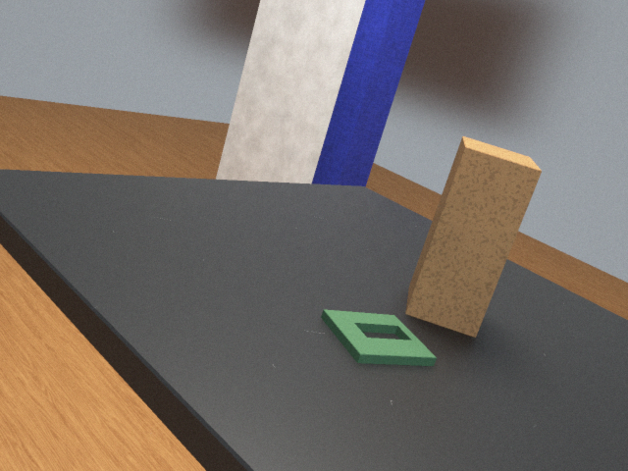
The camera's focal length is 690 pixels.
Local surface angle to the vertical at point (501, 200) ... 0 deg
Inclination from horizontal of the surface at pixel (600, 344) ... 0 deg
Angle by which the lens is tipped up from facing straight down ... 73 deg
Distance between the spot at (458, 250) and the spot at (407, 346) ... 127 millimetres
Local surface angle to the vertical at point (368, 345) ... 90 deg
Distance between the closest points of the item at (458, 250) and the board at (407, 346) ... 37 millimetres
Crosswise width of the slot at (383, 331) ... 27 millimetres
